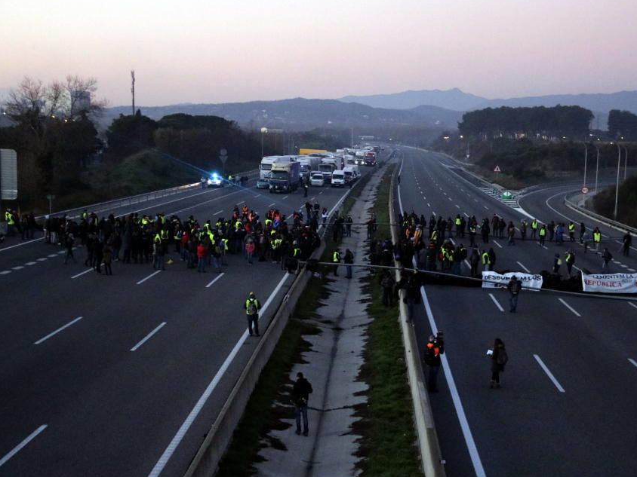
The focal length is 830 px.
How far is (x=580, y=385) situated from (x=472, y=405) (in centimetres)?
315

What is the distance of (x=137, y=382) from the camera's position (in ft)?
59.8

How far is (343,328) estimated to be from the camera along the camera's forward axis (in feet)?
89.3

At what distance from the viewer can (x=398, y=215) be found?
179 feet

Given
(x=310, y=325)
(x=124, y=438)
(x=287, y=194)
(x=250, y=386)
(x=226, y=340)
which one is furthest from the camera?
(x=287, y=194)

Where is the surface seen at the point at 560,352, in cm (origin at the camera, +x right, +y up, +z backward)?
(644, -303, -2197)

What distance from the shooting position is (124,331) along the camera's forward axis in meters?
22.7

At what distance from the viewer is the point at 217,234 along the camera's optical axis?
33.9 m

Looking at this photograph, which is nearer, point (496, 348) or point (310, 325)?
point (496, 348)

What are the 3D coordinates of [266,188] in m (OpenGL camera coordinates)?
(-4.83, 4.73, -77.98)

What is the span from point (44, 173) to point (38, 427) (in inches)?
2042

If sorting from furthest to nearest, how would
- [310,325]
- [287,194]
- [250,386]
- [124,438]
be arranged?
[287,194] > [310,325] > [250,386] > [124,438]

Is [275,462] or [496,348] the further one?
[496,348]

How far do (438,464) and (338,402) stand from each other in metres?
6.64

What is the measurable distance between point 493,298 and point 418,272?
442 centimetres

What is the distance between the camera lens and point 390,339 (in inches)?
933

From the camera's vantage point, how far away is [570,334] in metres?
24.3

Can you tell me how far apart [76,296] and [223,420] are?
1398 centimetres

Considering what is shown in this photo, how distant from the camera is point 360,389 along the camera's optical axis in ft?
65.2

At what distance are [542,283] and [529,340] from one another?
25.2ft

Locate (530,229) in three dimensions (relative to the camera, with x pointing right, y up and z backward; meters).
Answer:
(13.07, 0.56, -50.87)

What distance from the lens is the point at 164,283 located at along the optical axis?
30051 mm

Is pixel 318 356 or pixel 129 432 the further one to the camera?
pixel 318 356
